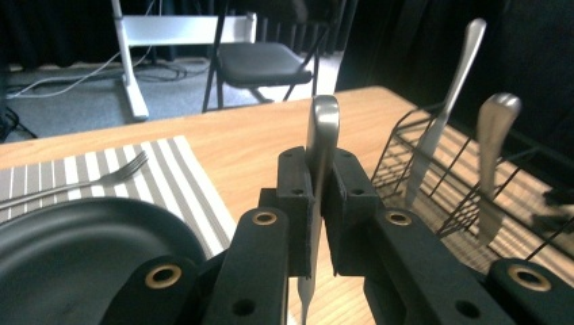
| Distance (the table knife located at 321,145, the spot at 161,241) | 251 mm. |
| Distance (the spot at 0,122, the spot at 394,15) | 1828 mm. |
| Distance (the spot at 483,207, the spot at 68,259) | 372 mm. |
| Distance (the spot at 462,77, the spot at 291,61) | 964 mm. |
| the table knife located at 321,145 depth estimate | 85 mm. |
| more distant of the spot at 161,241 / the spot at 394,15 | The spot at 394,15. |
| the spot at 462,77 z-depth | 325 mm. |
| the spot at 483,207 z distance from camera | 258 mm. |
